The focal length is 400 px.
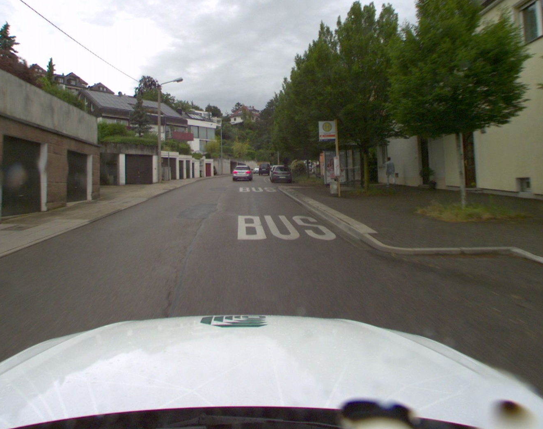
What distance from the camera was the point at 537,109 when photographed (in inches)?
509

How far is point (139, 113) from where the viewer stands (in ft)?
172

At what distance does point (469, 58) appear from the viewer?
985cm

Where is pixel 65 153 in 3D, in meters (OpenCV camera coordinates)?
(-7.94, -2.30, 14.32)

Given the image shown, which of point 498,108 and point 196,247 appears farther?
point 498,108

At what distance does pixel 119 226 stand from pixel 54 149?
5.75m

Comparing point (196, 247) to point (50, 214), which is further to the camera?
point (50, 214)

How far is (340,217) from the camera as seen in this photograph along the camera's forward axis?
10762mm

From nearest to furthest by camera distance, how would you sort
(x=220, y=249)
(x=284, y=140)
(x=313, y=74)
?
1. (x=220, y=249)
2. (x=313, y=74)
3. (x=284, y=140)

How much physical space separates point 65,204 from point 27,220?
413 cm

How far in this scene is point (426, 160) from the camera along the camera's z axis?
20.9m

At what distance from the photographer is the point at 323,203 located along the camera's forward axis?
14076 millimetres

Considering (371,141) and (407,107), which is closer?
(407,107)

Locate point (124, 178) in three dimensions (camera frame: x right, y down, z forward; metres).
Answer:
(-11.39, -2.71, 29.40)

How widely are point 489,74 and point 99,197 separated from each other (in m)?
15.5

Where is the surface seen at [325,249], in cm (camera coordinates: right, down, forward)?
(91, 60, 752)

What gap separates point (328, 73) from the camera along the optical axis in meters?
16.5

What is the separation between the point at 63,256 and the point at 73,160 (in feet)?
34.2

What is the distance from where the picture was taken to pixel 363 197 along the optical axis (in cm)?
1711

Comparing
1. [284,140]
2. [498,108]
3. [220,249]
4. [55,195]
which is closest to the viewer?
[220,249]

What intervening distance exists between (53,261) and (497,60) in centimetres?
1086

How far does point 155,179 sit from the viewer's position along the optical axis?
103 ft

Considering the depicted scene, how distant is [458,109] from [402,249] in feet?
16.5
